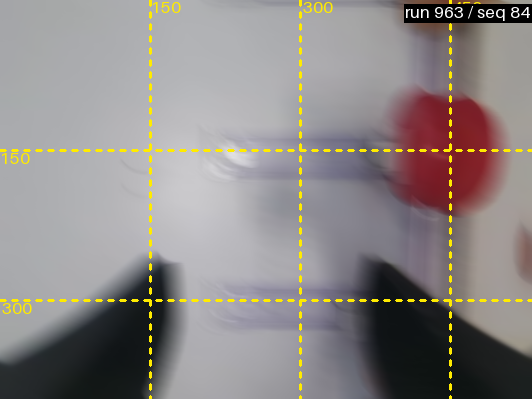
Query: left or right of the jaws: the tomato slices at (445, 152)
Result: Right.
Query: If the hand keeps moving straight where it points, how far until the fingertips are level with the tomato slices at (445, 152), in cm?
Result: 14.5 cm.
